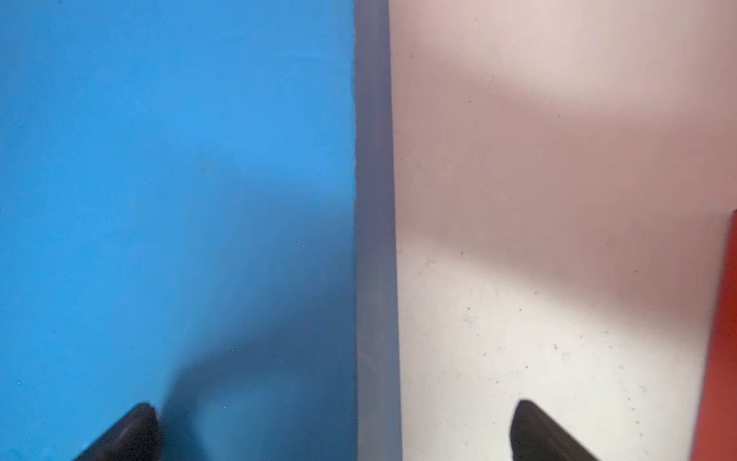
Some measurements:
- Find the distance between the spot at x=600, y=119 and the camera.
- 21.1 cm
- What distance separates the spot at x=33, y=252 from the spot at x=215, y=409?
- 8.3 cm
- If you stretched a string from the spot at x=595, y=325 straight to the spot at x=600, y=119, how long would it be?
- 10.2 cm
